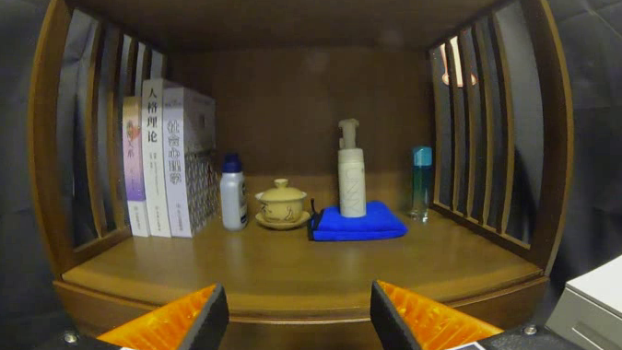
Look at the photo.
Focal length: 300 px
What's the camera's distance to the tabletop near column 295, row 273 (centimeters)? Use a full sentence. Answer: The tabletop near column 295, row 273 has a depth from the camera of 31.7 centimeters.
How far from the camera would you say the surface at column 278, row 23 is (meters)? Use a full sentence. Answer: Relative to the camera, the surface at column 278, row 23 sits at a depth of 0.407 meters.
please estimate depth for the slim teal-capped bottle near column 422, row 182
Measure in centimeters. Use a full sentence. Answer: The depth of the slim teal-capped bottle near column 422, row 182 is 48.7 centimeters.
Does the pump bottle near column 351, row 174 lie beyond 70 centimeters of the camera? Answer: No.
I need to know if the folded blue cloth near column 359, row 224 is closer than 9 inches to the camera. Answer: No.
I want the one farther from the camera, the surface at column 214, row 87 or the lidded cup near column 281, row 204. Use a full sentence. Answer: Between the surface at column 214, row 87 and the lidded cup near column 281, row 204, the more distant from the lens is the surface at column 214, row 87.
